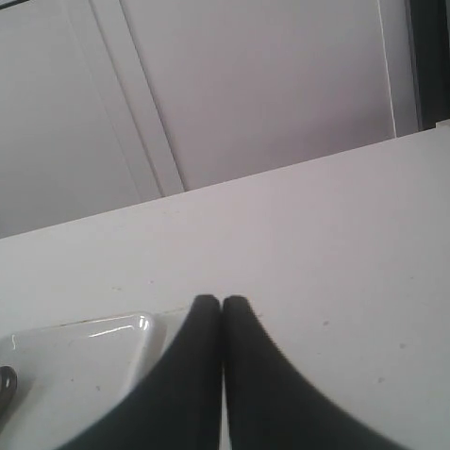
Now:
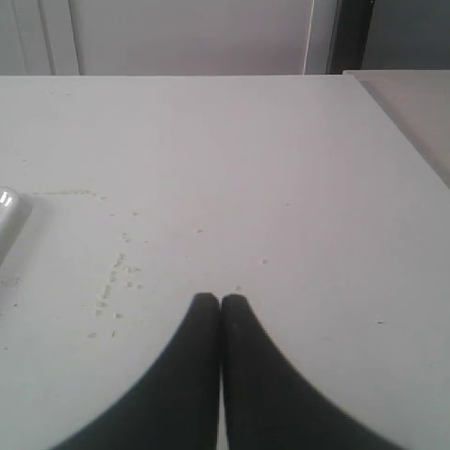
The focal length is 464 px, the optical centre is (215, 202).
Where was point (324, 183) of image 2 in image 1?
[445, 246]
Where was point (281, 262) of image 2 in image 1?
[420, 342]
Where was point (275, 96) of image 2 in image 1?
[371, 167]
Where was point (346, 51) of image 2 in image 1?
[434, 102]
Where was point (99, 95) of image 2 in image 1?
[204, 207]
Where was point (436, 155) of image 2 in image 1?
out of view
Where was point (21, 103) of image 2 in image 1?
[141, 230]
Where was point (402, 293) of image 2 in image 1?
out of view
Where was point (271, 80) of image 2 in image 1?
[362, 152]
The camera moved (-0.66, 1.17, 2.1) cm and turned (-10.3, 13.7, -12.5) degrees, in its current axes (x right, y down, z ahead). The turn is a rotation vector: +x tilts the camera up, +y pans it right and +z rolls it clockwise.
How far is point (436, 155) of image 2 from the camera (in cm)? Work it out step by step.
Match in image 1: out of view, so can't triangulate
Depth by eye ~ 52.6 cm
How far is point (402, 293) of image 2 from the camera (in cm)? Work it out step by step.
Match in image 1: out of view, so can't triangulate
Depth by eye ~ 34.3 cm
